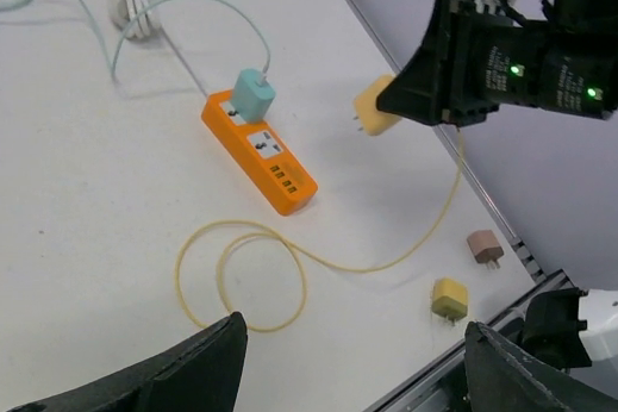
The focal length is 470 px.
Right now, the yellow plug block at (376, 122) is thirty-five centimetres from the gripper tips.
